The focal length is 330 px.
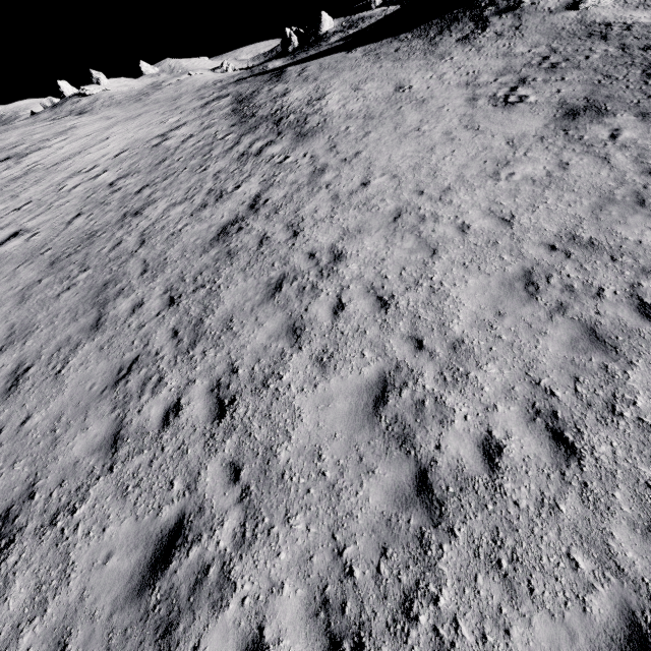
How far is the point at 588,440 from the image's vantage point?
476cm

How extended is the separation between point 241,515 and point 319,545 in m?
1.32

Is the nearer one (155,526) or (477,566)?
(477,566)

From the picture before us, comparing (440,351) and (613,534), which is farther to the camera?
(440,351)

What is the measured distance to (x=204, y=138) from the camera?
17922mm

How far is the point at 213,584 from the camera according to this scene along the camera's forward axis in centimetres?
449

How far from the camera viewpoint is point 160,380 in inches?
282

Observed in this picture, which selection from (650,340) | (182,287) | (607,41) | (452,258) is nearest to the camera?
(650,340)

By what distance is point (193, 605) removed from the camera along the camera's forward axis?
436 centimetres

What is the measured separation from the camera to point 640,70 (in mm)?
12859

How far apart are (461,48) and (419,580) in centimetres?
2573

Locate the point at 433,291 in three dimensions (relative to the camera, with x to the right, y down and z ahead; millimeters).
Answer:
(2443, -768, 7340)

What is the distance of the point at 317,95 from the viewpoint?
19188 millimetres

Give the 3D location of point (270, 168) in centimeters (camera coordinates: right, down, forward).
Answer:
(-233, -659, 1366)

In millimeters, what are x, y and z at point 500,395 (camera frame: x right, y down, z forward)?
(2956, 1174, 5484)

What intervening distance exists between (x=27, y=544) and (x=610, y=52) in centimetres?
2556

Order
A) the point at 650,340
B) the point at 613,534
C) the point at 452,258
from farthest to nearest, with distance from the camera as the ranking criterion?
the point at 452,258
the point at 650,340
the point at 613,534

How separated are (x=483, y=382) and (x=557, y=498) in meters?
1.90

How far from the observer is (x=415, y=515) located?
179 inches

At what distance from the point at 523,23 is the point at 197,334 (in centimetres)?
2610

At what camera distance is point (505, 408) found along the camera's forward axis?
5320 millimetres

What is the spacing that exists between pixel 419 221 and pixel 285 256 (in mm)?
3931
